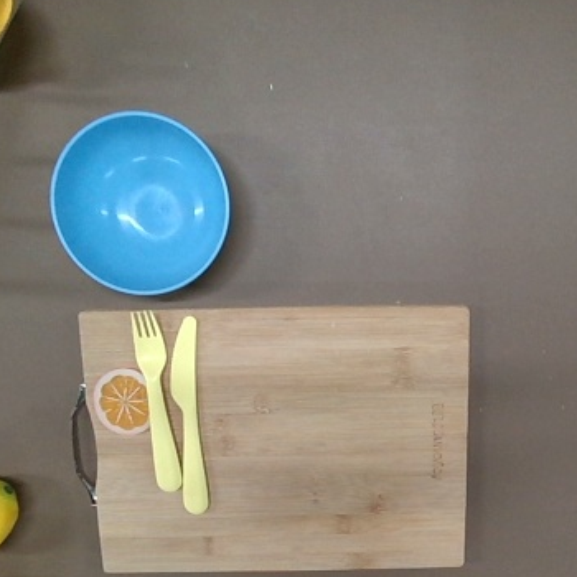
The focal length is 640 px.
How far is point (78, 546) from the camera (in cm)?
58.8
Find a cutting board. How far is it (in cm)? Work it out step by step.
Pixel: (323, 455)
Opposite edges: (97, 442), (467, 437)
Span in pixels = √((467 − 97)² + (442 − 437)²) = 370 px
Real span ≈ 32.3 cm
Distance = focal length × real span / span in pixels = 640 × 32.3 / 370 = 55.9 cm
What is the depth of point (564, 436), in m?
0.575
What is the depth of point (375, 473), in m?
0.564
